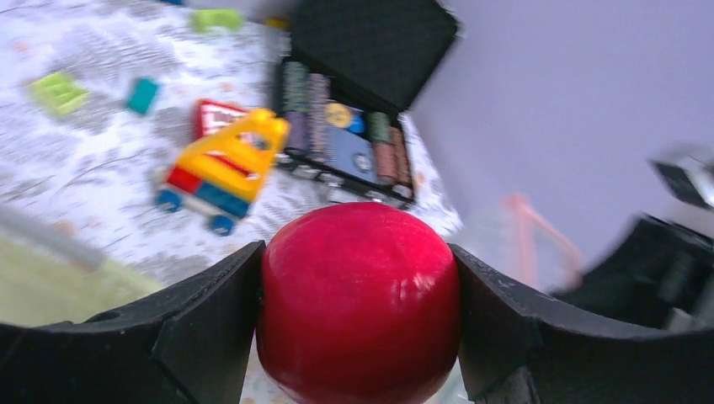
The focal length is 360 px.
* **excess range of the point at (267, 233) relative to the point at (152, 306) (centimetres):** 40.1
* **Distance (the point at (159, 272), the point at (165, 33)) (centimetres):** 34.2
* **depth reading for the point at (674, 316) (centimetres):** 24.9
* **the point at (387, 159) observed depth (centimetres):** 65.9
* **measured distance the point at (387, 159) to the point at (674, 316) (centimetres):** 47.1
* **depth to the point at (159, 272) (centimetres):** 37.6
